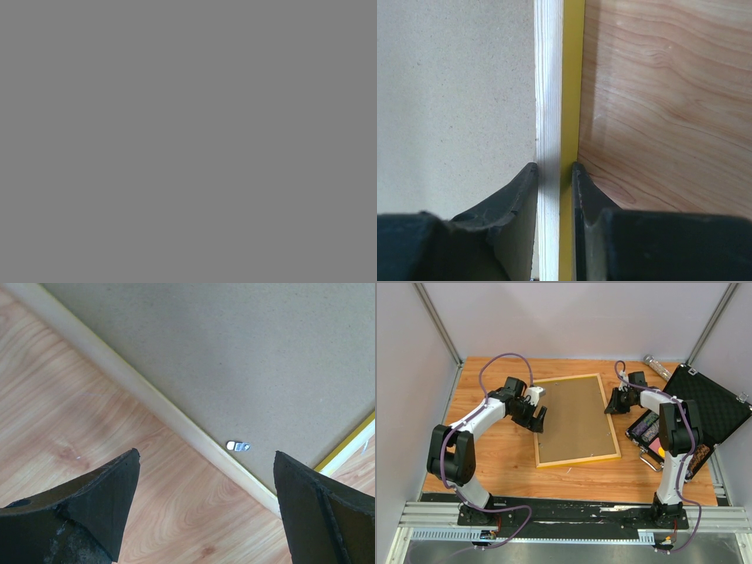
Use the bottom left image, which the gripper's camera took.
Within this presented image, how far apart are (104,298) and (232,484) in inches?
7.44

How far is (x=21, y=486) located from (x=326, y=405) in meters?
0.275

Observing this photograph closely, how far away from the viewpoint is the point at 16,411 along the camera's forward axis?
0.191 metres

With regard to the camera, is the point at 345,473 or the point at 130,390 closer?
the point at 130,390

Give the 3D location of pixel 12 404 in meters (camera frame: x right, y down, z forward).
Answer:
(-0.124, -0.013, 0.189)

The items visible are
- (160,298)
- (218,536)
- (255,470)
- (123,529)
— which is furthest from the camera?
(218,536)

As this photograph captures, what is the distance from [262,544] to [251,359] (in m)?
0.209

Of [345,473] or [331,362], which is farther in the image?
[345,473]

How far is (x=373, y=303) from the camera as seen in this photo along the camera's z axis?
0.670ft

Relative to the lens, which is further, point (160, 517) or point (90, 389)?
point (160, 517)

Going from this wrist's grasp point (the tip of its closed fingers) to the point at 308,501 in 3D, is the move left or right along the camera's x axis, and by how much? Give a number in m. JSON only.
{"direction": "right", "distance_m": 0.036}

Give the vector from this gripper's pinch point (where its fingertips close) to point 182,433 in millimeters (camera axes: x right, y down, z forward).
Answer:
(-15, -10, 70)

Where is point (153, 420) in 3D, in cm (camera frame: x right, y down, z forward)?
(-2.8, -0.2, 21.1)

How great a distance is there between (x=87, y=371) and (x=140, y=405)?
0.045 m

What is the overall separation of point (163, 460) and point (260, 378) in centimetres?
11.0

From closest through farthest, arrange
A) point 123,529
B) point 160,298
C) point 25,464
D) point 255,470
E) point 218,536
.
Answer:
point 123,529
point 160,298
point 25,464
point 255,470
point 218,536

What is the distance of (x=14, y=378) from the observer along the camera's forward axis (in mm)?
184

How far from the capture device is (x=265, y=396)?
22.0 cm

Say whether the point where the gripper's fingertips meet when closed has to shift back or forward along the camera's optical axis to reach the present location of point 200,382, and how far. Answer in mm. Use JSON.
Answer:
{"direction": "forward", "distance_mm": 58}

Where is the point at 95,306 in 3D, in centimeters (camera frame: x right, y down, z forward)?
(-6.2, -7.9, 17.7)

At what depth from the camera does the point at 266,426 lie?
23.0 cm

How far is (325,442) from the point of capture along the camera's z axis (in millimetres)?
247

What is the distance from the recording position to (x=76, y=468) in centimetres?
21.3

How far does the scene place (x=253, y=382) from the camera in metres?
0.214

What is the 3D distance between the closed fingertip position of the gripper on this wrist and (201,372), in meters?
0.081

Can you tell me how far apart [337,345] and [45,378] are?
0.236 metres

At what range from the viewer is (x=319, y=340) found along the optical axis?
208mm
